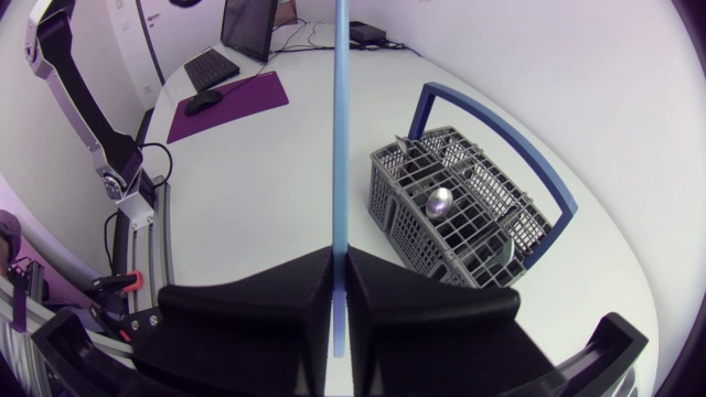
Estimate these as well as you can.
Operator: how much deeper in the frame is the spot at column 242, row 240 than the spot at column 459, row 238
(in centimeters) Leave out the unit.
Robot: 13.1
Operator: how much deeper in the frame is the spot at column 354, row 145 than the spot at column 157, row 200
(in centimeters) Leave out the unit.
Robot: 13.0
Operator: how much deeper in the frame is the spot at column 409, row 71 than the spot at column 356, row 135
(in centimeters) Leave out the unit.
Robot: 22.4
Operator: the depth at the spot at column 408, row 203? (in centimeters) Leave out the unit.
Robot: 25.9
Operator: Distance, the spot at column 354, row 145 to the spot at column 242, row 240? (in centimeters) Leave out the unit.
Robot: 28.2
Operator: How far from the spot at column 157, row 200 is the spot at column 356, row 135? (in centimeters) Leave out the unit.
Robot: 42.3
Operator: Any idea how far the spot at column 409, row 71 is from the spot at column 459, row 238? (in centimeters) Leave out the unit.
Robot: 67.8
